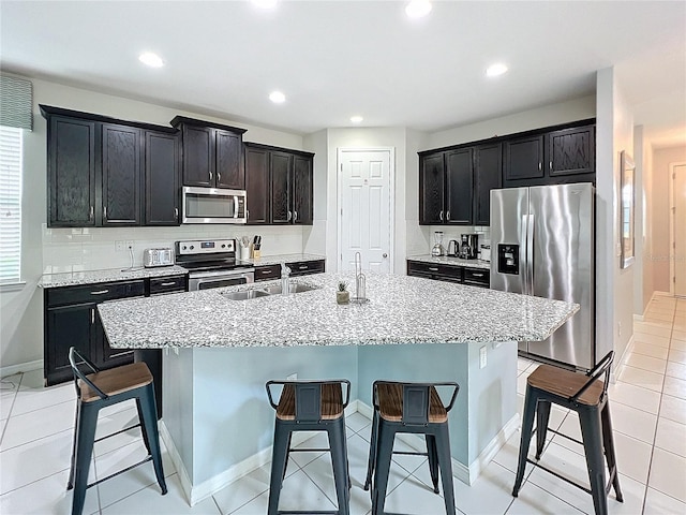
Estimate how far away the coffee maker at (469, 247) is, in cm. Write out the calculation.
Endpoints: (469, 234), (469, 259)
Actual span ≈ 34.5 cm
Apparent span = 259 - 234 = 25 px
Focal length ≈ 370 px
Depth = focal length * actual span / apparent span = 370 * 34.5 / 25 = 510.6 cm
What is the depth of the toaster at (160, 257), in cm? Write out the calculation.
Endpoints: (143, 258), (174, 256)
Actual span ≈ 35.2 cm
Apparent span = sqrt((174 - 143)^2 + (258 - 256)^2) = 31 px
Depth = focal length * actual span / apparent span = 370 * 35.2 / 31 = 420.1 cm
